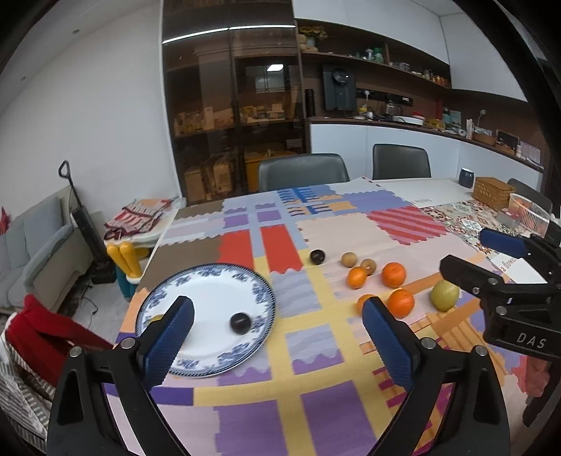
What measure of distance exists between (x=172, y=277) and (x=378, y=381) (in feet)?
1.17

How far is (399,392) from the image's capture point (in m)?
0.16

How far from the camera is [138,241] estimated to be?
1.07 meters

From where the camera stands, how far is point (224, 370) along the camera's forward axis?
20.2 cm

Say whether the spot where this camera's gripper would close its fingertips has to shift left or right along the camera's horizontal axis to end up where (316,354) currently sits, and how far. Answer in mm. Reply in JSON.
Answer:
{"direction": "right", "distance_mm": 47}

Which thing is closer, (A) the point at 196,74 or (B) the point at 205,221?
(B) the point at 205,221

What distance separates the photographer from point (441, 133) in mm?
1260

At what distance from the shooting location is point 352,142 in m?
1.20

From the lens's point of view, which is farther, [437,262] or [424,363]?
[437,262]

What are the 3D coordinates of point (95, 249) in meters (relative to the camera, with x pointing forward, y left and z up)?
(1.401, 1.610, -0.096)

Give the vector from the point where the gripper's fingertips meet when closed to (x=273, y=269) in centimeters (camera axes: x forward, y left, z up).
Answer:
(24.7, 0.8, -2.0)

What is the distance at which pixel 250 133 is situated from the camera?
1.22 meters

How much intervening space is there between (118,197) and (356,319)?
1.90m

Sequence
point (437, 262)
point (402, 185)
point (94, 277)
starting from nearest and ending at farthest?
point (437, 262)
point (402, 185)
point (94, 277)

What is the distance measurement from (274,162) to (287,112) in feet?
2.20

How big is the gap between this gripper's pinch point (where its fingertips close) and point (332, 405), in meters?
0.15

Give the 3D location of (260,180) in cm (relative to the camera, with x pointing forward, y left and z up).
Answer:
(77.4, 6.4, 21.3)

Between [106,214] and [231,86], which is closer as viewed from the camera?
[231,86]

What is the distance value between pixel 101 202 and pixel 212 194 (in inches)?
42.40

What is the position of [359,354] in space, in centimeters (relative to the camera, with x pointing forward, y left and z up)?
(21.9, -9.8, -13.9)

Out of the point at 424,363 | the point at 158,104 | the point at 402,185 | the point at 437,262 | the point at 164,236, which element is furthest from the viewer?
the point at 158,104

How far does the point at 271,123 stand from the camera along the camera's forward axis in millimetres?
1217

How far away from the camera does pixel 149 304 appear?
0.29m

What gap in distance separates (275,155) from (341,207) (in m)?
0.91

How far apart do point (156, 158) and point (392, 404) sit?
1786mm

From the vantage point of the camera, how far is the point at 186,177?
1.28m

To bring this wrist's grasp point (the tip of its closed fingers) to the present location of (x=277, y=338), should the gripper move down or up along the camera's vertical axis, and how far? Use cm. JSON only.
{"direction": "down", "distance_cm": 9.2}
